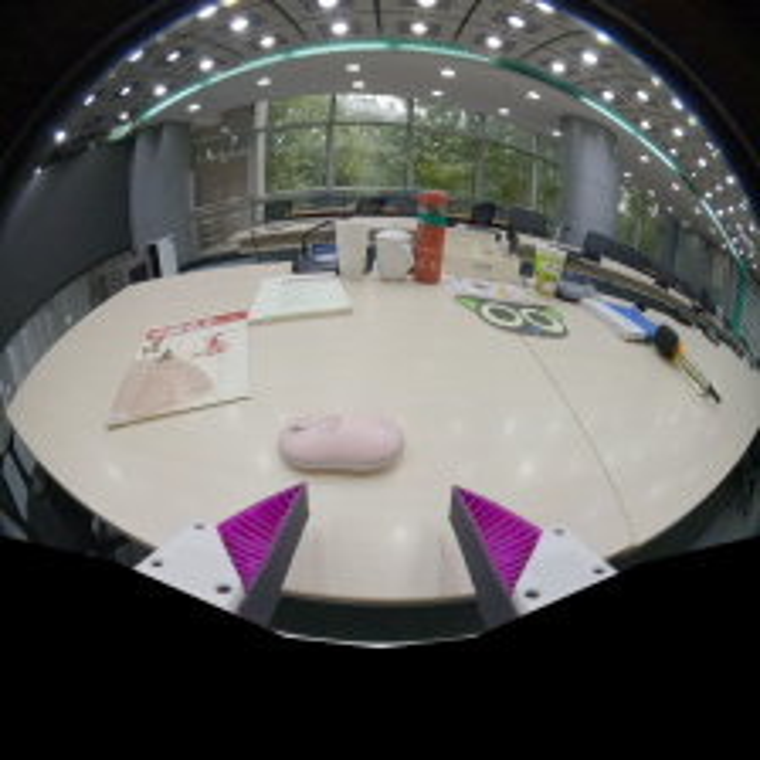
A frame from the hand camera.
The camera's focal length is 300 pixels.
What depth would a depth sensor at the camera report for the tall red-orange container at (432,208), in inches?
22.3
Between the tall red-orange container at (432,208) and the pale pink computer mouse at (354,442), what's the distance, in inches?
22.0
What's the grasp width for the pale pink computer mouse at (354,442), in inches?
1.8
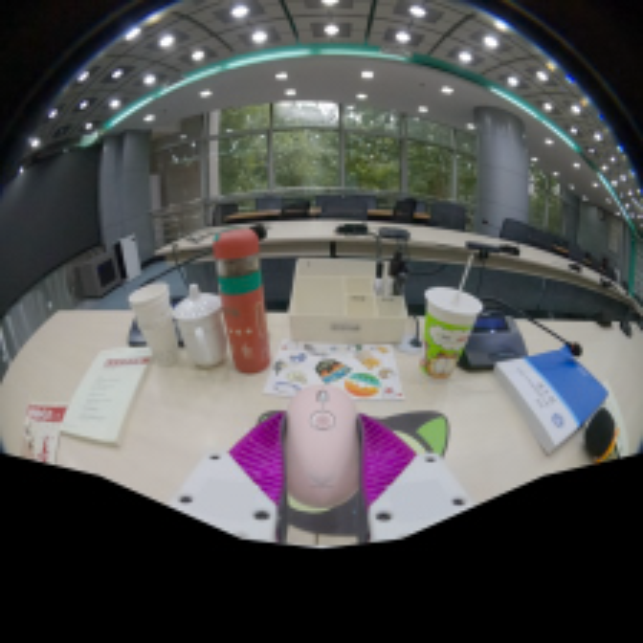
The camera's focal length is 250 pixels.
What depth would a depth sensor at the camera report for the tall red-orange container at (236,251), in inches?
12.0
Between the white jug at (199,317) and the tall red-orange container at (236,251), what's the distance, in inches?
4.7
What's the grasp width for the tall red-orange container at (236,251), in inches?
2.3
